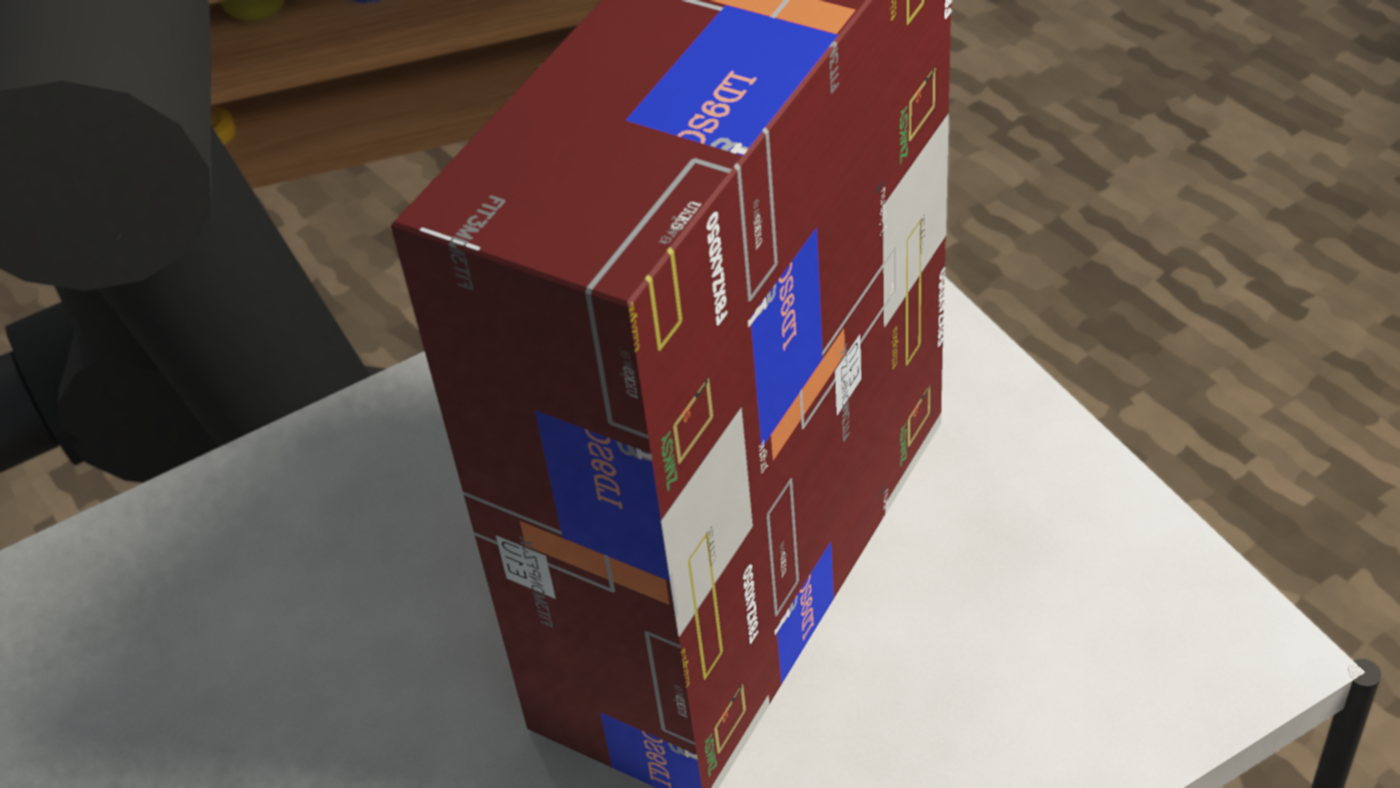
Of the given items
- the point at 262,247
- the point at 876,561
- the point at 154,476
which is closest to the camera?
the point at 876,561

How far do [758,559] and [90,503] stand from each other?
5.250ft

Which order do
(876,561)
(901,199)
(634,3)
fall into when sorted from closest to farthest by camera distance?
(634,3) → (901,199) → (876,561)

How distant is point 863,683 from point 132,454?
54.1 cm

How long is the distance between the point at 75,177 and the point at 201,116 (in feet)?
0.179

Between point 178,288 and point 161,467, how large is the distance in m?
0.206

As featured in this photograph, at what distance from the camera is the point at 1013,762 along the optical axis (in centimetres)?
52.2

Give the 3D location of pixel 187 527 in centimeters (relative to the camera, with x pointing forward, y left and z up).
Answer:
(60.5, 16.6, -4.3)

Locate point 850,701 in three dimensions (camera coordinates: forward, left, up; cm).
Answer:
(54.0, -4.4, -8.9)

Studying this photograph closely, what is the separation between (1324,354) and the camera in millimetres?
1954

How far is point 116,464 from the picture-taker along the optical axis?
0.964 m

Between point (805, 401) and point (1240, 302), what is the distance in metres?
1.631

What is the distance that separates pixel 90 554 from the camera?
0.600m

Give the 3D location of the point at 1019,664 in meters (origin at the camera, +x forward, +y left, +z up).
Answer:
(0.544, -0.093, -0.079)

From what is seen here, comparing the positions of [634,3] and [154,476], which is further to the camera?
[154,476]

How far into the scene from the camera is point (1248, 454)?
1.872 metres

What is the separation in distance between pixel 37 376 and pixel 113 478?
1.085 meters

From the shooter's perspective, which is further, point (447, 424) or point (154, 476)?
point (154, 476)

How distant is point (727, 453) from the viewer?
1.468 feet

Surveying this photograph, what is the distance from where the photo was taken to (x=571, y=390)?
0.406m

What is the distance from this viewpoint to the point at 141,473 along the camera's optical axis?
3.190ft

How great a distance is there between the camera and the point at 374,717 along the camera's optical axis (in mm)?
549
